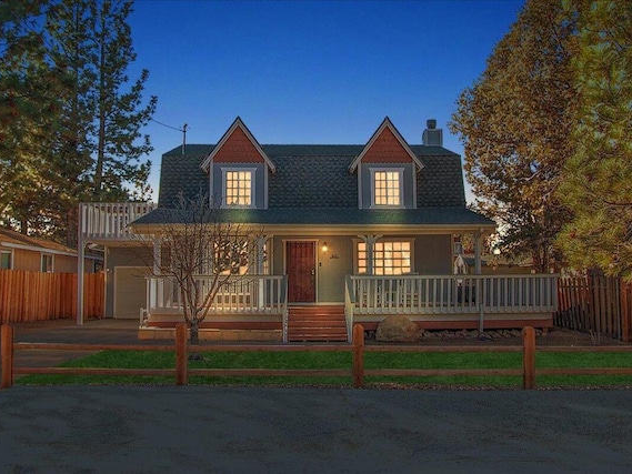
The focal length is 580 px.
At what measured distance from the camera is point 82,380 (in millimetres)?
10365

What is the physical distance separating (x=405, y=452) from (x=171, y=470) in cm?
251

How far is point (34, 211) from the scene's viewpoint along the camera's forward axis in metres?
39.0

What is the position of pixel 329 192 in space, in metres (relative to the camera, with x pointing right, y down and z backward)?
(0.48, -1.58, -20.68)

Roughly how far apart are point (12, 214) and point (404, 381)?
1183 centimetres

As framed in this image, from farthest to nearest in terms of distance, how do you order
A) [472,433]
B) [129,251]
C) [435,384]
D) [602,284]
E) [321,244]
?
[129,251] > [321,244] > [602,284] > [435,384] > [472,433]

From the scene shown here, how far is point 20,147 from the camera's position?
12.1 m

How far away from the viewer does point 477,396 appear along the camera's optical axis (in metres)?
8.90

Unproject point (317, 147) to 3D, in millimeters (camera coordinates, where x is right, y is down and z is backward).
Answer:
(47, -3694, -23891)

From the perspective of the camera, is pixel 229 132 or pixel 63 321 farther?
pixel 63 321

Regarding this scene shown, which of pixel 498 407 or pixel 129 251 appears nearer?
pixel 498 407

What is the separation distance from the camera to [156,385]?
9559mm

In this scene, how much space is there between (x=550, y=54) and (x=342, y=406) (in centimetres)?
1643

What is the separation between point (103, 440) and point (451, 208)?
15.7 metres

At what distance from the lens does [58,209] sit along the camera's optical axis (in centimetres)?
3488

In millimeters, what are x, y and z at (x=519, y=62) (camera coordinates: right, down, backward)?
(7085, -6078, -20208)

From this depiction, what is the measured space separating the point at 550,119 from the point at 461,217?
4.61m

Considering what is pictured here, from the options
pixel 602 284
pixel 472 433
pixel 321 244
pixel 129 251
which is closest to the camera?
pixel 472 433

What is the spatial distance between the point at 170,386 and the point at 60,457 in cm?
321

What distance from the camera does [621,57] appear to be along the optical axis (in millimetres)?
9479

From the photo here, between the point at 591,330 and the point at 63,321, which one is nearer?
the point at 591,330

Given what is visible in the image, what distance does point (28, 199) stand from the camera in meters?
31.1

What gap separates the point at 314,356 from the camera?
1363 centimetres
